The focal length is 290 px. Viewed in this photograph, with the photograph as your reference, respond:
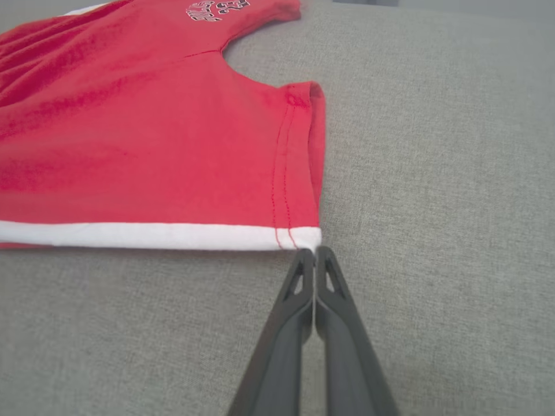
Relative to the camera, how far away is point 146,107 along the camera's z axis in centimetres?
21.4

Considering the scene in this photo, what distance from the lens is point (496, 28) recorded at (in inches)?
8.72

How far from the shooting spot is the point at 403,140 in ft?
0.587

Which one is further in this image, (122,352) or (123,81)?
(123,81)

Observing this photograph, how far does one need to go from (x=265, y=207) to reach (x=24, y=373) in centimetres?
15.0

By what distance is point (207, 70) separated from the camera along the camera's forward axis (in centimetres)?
22.0

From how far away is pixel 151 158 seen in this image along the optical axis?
0.625 feet

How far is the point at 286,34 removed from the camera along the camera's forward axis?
0.823 feet

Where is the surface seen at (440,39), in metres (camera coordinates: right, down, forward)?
(0.136, -0.142, 0.223)

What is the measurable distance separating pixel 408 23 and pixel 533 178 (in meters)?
0.173

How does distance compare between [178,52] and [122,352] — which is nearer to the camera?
[122,352]

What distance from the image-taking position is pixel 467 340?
0.414 feet

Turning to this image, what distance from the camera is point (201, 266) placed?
0.161 metres

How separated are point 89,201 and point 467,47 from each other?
297 mm

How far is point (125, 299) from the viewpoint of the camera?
0.158m

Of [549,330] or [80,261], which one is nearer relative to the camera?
[549,330]

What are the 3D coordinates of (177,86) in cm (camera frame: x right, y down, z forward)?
(-7.3, -8.9, 21.7)

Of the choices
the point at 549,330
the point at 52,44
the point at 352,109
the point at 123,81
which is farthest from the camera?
the point at 52,44

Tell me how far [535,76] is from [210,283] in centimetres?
26.9

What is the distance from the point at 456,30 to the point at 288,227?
0.768ft

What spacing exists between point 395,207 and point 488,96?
11.7 cm

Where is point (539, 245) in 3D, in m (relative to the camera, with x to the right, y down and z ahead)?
(0.140, 0.020, 0.136)

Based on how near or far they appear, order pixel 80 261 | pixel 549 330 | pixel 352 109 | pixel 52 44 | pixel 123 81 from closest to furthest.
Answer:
pixel 549 330
pixel 80 261
pixel 352 109
pixel 123 81
pixel 52 44
